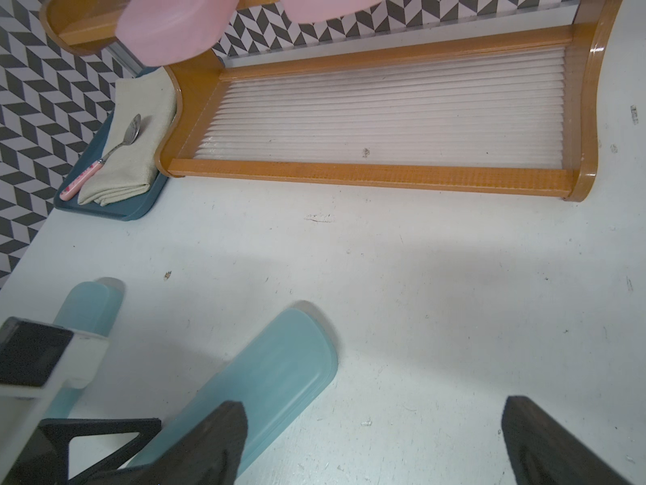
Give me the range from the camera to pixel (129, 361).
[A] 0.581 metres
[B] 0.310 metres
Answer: B
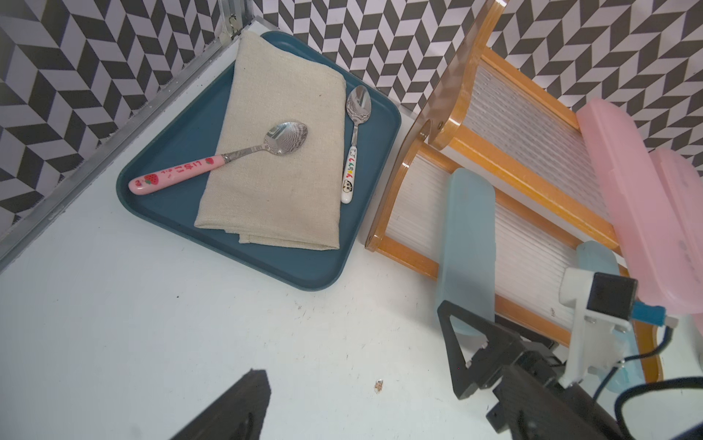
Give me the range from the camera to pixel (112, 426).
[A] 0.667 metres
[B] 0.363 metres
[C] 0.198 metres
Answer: C
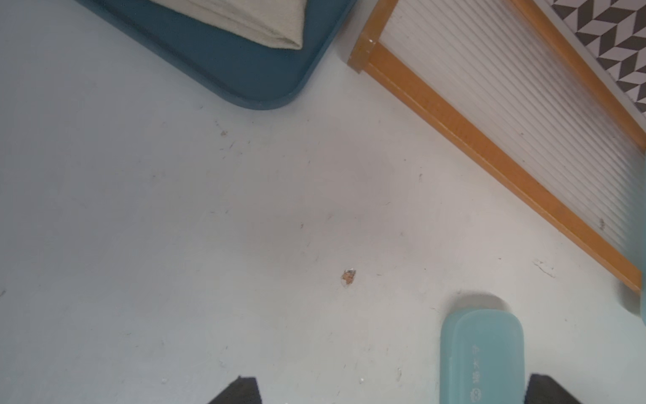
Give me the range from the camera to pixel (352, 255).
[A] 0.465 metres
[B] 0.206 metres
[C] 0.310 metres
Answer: B
